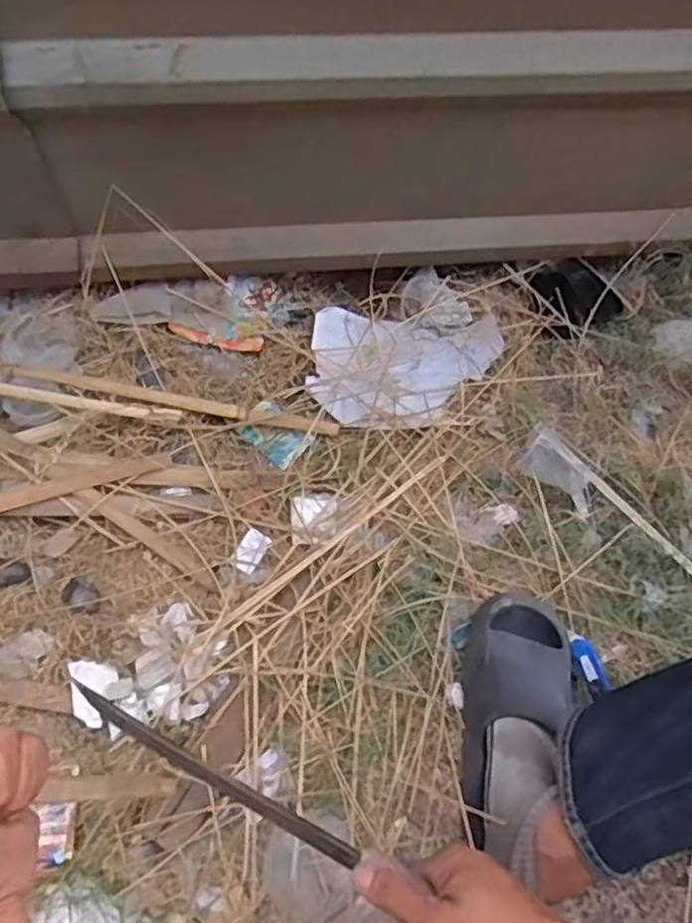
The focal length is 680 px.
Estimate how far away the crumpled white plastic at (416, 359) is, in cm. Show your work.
Endpoints: (310, 348), (504, 348)
Actual span ≈ 27.7 cm
Span in pixels = 504 - 310 = 194 px
Distance = focal length * actual span / span in pixels = 680 * 27.7 / 194 = 97.1 cm
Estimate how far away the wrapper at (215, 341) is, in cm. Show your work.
Endpoints: (167, 329), (264, 345)
Actual span ≈ 14.3 cm
Span in pixels = sqrt((264 - 167)^2 + (345 - 329)^2) = 98 px
Distance = focal length * actual span / span in pixels = 680 * 14.3 / 98 = 99.2 cm
